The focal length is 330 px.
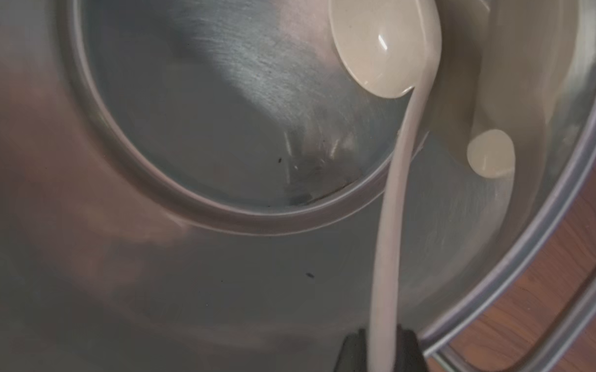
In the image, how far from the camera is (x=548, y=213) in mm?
91

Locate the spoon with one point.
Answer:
(381, 22)

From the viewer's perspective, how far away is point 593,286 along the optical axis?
0.292 ft

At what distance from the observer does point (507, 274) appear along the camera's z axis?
0.10 m

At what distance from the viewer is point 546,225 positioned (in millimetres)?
91

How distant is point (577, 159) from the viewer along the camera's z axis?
88 mm

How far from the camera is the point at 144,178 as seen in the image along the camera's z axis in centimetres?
24.5

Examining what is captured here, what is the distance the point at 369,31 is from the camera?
177 mm

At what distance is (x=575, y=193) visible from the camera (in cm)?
8.8
